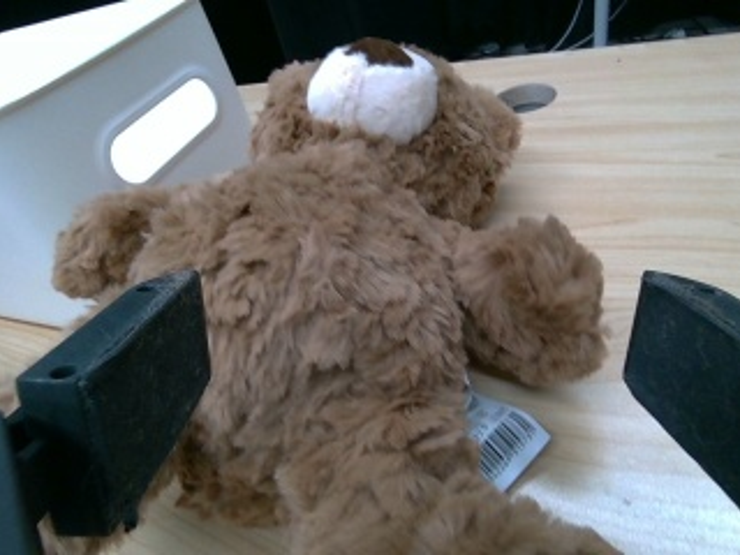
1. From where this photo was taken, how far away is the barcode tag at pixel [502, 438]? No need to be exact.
~7 inches.
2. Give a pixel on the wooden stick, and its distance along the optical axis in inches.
Not in the image.
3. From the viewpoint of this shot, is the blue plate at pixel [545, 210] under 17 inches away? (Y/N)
Can't see any blue plate.
